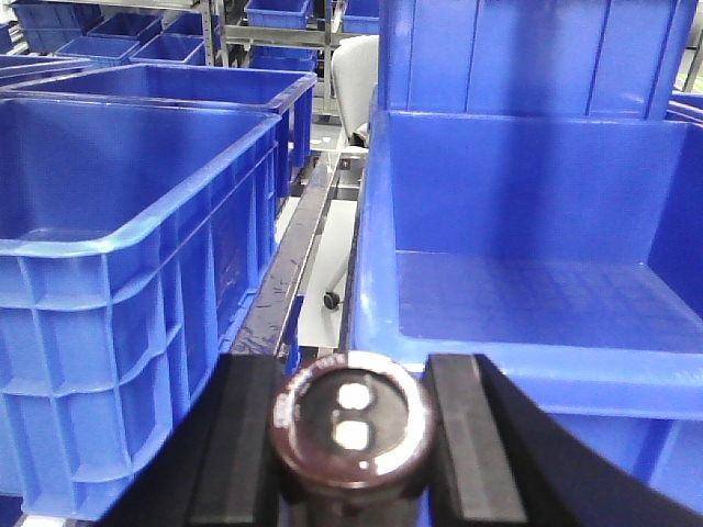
What's the length of the vector from the point at (x=378, y=326) to the large blue crate at (x=121, y=209), in centimetres? No need to be exact.
Around 54 centimetres.
What's the length of the vector from the cylindrical capacitor at (x=352, y=428) to the steel track at (x=288, y=275), in centimetres? No need to be exact.
Around 47 centimetres.
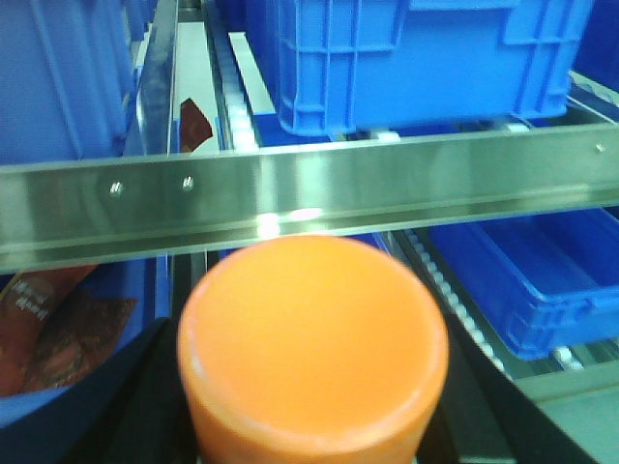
What's the length of the vector from the point at (x=486, y=105) to the orange cylinder at (x=309, y=348), in centimetres? No need to be exact.
Around 53 centimetres.
What's the length of the vector from the point at (x=169, y=107) to the point at (x=488, y=279), in centimetres? No need to be exact.
Around 69 centimetres.
